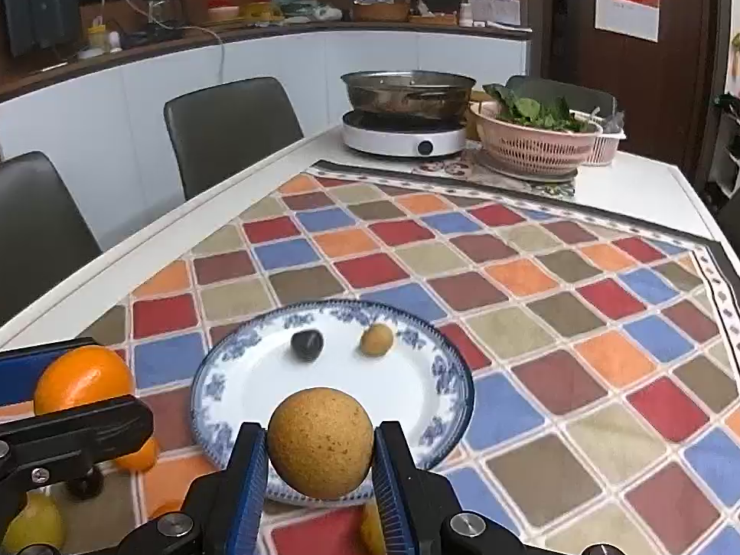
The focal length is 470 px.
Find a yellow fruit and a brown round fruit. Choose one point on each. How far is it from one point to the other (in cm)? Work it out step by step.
Yellow fruit: pixel (35, 523), depth ≈ 22.9 cm
Brown round fruit: pixel (321, 442), depth ≈ 10.7 cm
Offset in the image plane ≈ 20.0 cm
Depth offset = 22.9 - 10.7 = 12.2 cm
Total distance = √(offset in the image plane² + depth offset²) = √(20.0² + 12.2²) = 23.4 cm
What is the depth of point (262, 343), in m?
0.413
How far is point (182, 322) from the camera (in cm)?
45.8
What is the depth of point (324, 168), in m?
0.819
